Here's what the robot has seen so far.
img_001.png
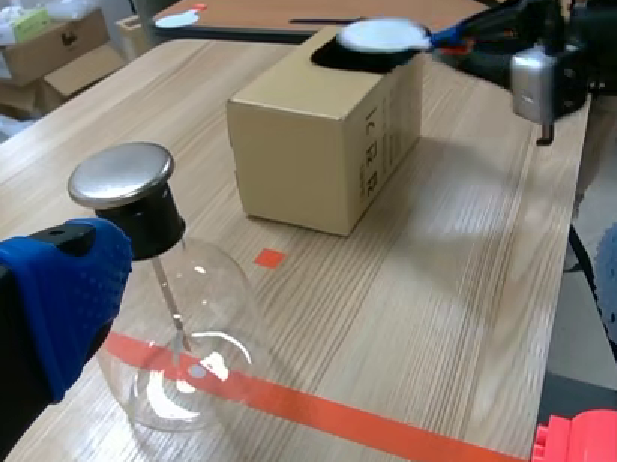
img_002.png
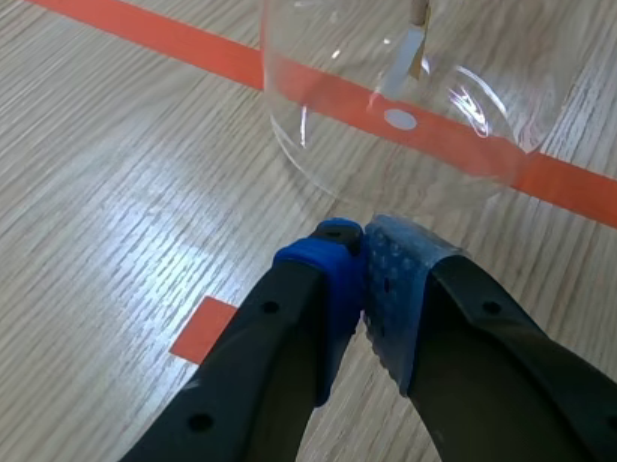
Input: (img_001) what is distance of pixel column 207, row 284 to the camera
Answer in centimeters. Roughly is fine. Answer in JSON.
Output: {"estimate_cm": 31}
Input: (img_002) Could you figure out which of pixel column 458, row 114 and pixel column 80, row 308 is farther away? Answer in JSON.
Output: {"estimate": "pixel column 458, row 114"}
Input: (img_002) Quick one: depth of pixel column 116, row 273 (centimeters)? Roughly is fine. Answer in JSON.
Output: {"estimate_cm": 18}
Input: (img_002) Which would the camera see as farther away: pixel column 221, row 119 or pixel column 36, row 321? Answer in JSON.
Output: {"estimate": "pixel column 221, row 119"}
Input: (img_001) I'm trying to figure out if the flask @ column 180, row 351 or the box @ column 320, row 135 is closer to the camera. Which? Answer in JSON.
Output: {"estimate": "flask"}
